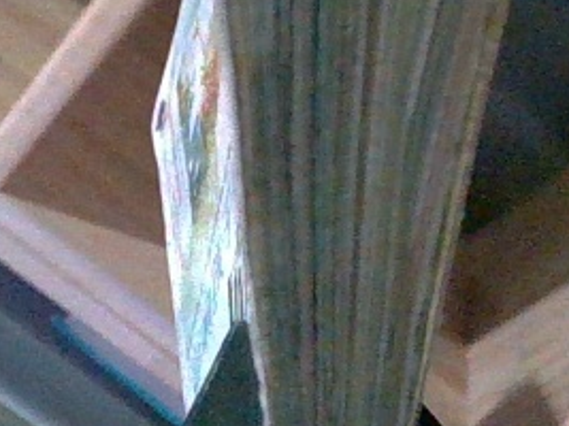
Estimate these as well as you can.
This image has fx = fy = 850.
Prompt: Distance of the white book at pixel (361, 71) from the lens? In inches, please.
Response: 2.4

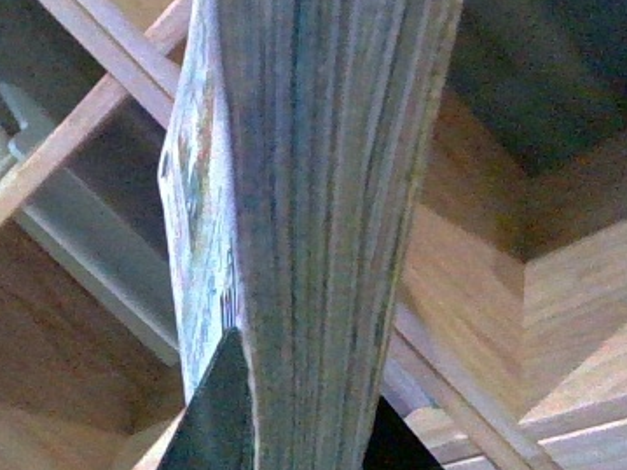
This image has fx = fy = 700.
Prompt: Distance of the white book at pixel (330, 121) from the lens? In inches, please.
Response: 2.4

